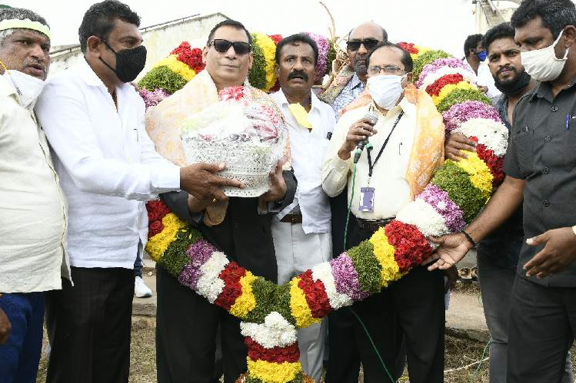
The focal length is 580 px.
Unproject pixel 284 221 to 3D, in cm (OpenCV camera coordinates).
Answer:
(-2, 20, 390)

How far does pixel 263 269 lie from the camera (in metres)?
3.54

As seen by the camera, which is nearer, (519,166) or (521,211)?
(519,166)

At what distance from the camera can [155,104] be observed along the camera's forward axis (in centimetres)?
371

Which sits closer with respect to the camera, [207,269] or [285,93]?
[207,269]

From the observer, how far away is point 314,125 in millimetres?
4075

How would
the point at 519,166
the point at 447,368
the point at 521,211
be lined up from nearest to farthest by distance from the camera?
1. the point at 519,166
2. the point at 521,211
3. the point at 447,368

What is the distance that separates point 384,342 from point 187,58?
2276 millimetres

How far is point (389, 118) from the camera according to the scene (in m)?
3.52

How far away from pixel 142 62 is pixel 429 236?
1836mm

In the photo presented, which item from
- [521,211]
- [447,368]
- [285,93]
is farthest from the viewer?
[447,368]

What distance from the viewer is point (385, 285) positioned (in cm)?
327

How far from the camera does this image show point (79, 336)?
120 inches

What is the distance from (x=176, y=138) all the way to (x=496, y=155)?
6.17 ft

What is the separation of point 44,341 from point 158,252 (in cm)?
335

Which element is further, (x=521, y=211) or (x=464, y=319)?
(x=464, y=319)

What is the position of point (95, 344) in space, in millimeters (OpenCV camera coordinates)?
(-1008, 805, 3138)

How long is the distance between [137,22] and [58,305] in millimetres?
1563

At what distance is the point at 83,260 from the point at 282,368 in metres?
1.23

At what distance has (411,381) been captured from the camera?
3.38 m

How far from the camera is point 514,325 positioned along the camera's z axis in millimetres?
2877

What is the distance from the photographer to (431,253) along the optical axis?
329cm

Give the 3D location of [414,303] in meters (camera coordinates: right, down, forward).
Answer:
(0.73, 0.65, 3.35)
